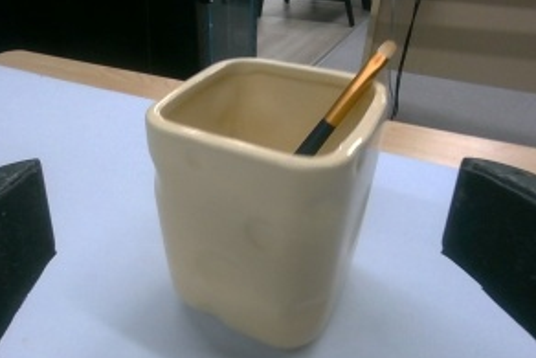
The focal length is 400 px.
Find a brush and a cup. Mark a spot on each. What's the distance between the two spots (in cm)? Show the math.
Brush: at (344, 101), depth ≈ 17.5 cm
Cup: at (268, 212), depth ≈ 14.6 cm
Difference across the image ≈ 5.9 cm
Depth difference = 17.5 − 14.6 = 2.9 cm
Total distance = √(difference across the image² + depth difference²) = √(5.9² + 2.9²) = 6.6 cm
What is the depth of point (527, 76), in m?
1.223
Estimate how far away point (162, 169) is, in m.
0.161
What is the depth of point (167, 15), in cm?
142.1
